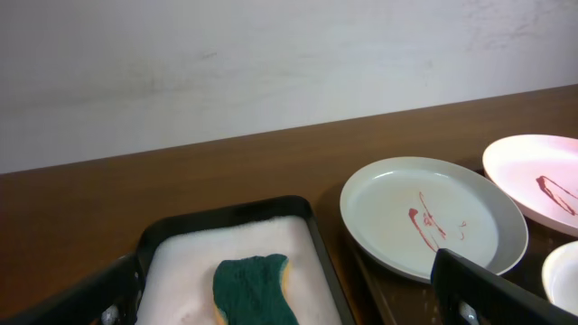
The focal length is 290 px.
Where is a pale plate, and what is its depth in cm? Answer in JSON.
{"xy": [422, 207], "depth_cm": 35.0}
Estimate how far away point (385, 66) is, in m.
0.609
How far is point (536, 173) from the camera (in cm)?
38.0
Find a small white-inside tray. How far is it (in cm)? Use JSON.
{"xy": [177, 297], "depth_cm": 27.0}
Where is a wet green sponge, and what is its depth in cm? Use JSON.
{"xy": [249, 278], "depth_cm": 26.5}
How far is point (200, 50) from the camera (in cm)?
53.5
